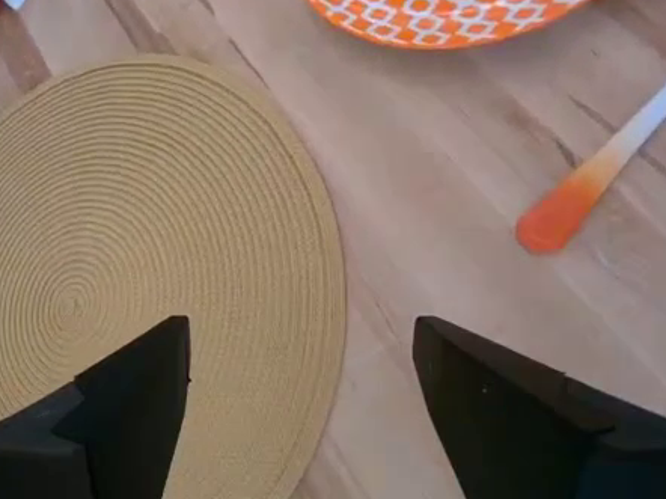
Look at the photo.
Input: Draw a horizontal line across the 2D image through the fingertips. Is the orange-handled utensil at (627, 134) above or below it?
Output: Above.
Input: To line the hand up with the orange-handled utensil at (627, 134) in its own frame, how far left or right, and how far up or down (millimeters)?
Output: 159 millimeters right, 29 millimeters up.
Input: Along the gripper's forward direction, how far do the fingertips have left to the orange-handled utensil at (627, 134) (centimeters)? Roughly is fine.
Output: 14 centimeters.
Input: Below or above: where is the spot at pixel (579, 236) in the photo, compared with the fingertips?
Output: Above.
